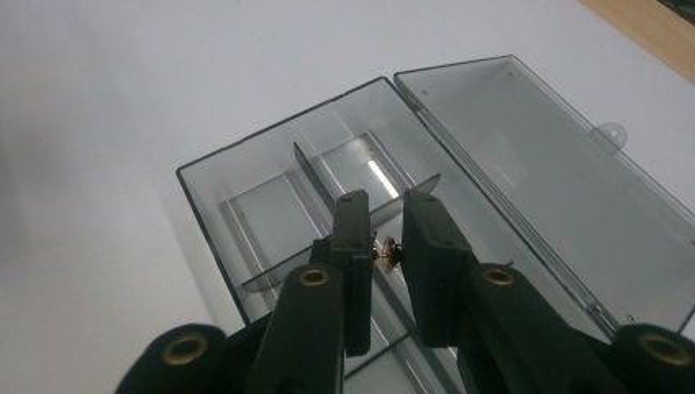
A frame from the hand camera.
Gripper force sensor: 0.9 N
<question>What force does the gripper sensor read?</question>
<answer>The gripper force sensor reads 0.9 N.</answer>
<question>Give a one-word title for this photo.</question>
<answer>Gripping</answer>
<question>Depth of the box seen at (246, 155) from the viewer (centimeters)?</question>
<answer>By my estimate, the box seen at (246, 155) is 19.0 cm from the camera.</answer>
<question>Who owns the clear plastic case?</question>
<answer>The photo can't show who owns it.</answer>
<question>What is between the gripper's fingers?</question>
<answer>a small brass-coloured piece</answer>
